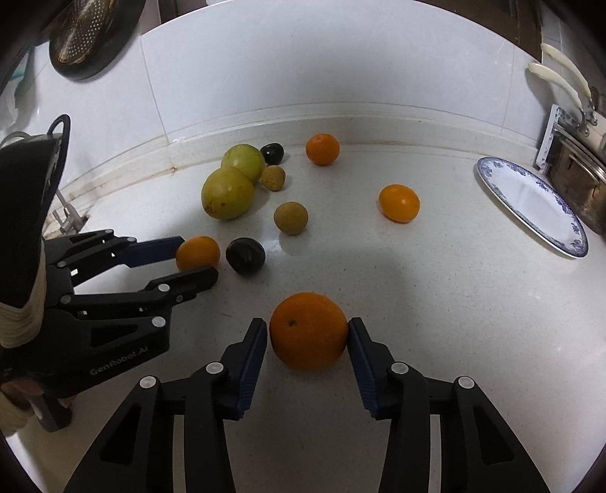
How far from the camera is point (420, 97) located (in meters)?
0.25

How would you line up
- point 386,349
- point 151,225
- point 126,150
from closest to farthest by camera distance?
point 386,349 → point 151,225 → point 126,150

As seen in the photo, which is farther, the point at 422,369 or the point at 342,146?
the point at 342,146

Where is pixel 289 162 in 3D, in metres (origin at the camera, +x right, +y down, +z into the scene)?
(-0.020, -0.121, 0.271)

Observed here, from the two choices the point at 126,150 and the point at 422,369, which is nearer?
the point at 422,369

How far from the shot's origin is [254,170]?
21.6cm

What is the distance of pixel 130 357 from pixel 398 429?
10.1 centimetres

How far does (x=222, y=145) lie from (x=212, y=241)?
0.671ft

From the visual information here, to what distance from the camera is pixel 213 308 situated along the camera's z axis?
0.15m

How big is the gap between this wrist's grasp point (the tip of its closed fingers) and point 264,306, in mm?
33

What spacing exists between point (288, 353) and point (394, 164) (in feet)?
0.82

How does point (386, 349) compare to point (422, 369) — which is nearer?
point (386, 349)

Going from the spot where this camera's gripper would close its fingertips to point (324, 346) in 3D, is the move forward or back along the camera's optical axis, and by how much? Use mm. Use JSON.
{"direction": "back", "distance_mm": 30}

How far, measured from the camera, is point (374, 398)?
6.6 centimetres

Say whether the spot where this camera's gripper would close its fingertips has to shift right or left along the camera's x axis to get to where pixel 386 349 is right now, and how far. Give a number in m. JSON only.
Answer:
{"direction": "right", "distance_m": 0.032}

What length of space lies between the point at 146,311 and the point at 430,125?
1.273 feet

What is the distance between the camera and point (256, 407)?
0.10 meters

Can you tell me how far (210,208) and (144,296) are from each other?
10.6 centimetres

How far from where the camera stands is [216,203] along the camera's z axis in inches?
7.06

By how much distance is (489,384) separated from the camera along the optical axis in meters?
0.09

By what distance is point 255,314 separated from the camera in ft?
0.47

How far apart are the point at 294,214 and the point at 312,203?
4.4 centimetres

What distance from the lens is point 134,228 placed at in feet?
0.72

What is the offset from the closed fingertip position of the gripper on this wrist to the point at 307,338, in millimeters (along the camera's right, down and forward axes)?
(-1, -2, -31)

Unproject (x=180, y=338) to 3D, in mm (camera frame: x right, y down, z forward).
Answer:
(-84, 52, 133)

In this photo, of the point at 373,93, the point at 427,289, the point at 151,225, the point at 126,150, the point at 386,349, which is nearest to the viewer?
the point at 386,349

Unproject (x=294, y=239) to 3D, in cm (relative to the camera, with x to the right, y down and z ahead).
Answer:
(-0.9, -1.6, 18.3)
